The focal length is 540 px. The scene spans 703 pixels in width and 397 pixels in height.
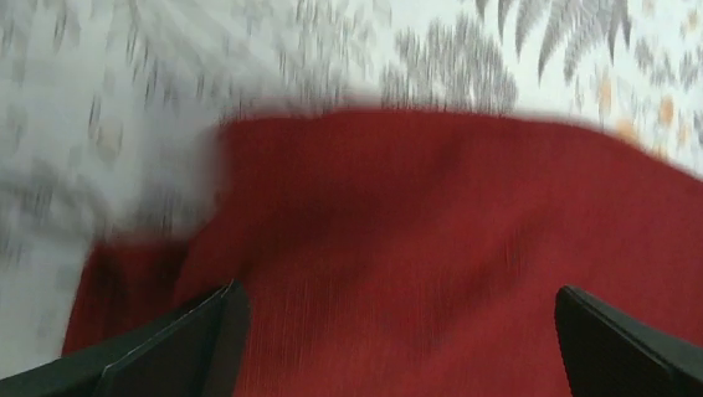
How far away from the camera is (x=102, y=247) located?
14.2 centimetres

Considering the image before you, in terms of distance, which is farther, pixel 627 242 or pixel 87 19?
pixel 627 242

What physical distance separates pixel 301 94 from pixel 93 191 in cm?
6.6

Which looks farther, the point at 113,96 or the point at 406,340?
the point at 406,340

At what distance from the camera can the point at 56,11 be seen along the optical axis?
136 mm

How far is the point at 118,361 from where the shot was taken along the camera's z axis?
91 mm

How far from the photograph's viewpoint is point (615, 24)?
27.6cm

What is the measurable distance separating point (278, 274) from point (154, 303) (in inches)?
1.45

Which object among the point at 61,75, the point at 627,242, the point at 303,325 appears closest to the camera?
the point at 61,75

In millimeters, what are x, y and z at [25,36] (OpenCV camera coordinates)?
(-75, -37, 133)

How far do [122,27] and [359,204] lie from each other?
0.086 meters

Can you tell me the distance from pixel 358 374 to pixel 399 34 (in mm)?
123

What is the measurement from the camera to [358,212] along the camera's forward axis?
0.601 feet

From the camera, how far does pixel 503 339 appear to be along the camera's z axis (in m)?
0.230

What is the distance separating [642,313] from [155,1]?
0.302m

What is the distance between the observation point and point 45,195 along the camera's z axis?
135mm

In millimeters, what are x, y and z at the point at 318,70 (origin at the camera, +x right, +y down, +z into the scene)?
(-10, -41, 176)

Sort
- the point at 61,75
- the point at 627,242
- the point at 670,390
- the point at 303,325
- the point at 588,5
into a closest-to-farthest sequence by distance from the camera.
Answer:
the point at 670,390 < the point at 61,75 < the point at 303,325 < the point at 588,5 < the point at 627,242

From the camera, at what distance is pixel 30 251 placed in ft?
0.439

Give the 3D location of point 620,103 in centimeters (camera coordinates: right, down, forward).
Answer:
(14.8, -5.2, 28.2)

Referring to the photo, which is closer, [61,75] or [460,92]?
[61,75]

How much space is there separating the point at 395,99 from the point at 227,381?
0.111 meters

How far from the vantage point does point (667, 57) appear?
0.311 meters
